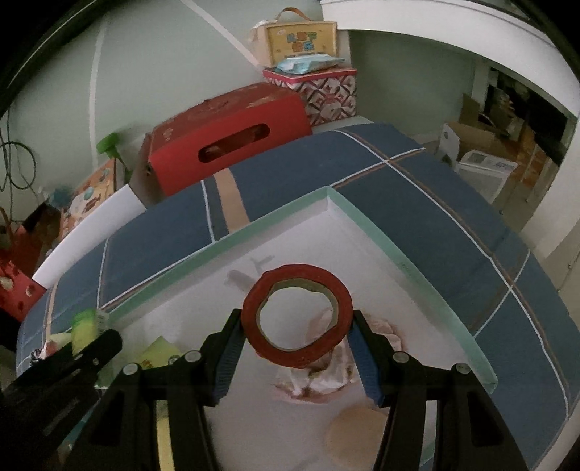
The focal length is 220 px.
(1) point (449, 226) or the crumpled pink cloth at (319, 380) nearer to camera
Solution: crumpled pink cloth at (319, 380)
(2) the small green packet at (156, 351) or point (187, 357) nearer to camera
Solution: point (187, 357)
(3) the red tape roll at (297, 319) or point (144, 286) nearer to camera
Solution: red tape roll at (297, 319)
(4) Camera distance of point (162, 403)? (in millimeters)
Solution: 122
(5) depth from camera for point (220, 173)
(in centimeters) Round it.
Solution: 31
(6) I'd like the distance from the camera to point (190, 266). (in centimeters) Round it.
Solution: 19
